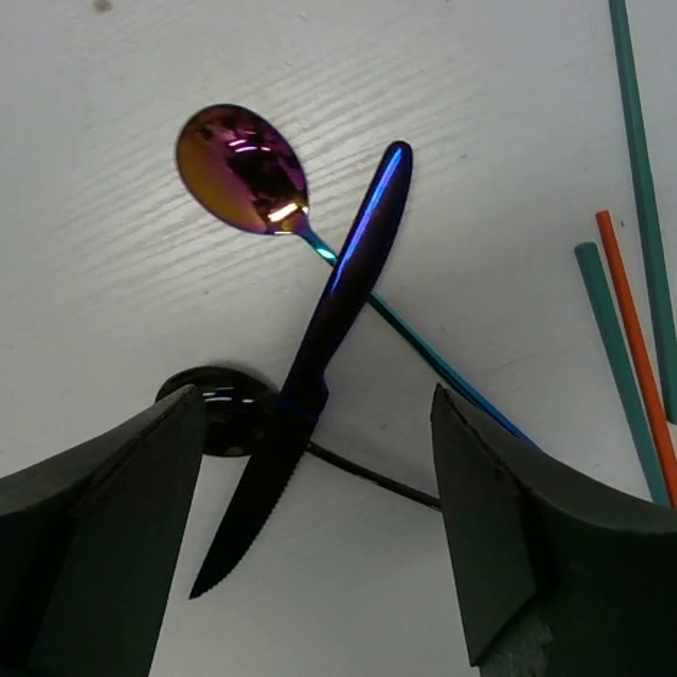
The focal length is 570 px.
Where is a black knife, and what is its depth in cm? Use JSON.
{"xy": [270, 468], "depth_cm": 24.1}
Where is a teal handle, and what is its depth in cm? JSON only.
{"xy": [454, 375], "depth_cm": 23.6}
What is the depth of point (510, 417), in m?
0.24
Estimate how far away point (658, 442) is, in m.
0.24
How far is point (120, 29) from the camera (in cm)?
21.3
